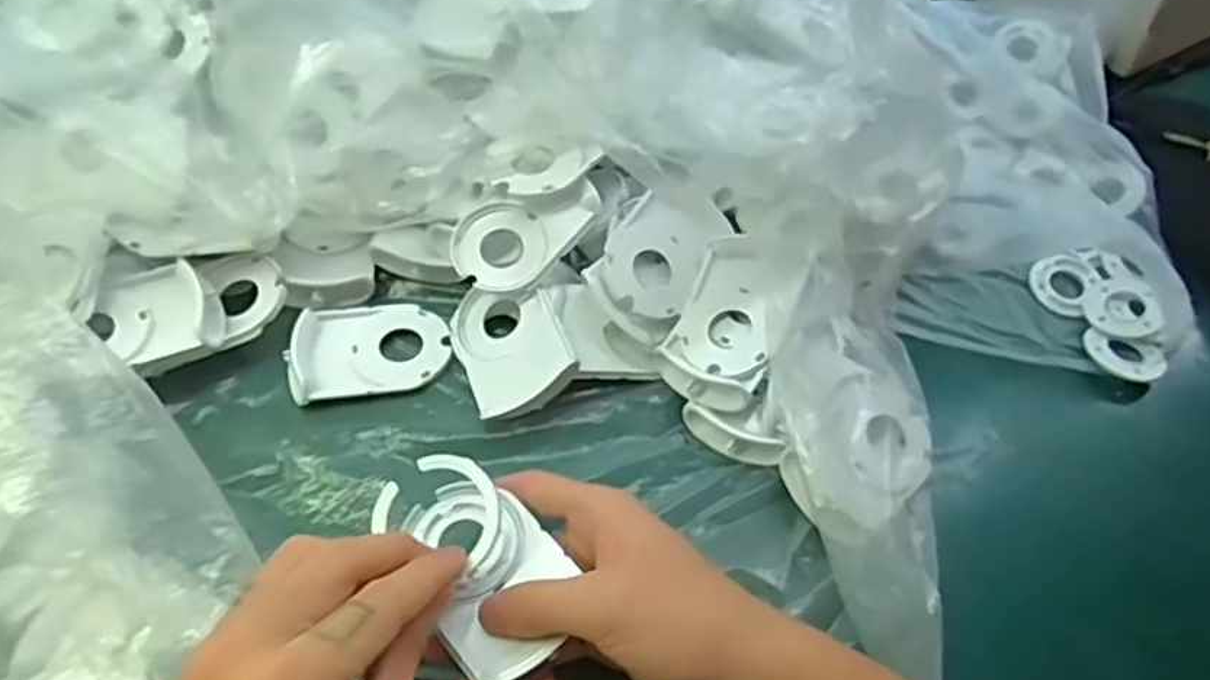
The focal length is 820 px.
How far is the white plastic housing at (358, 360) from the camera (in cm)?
44.1
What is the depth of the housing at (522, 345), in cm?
43.4
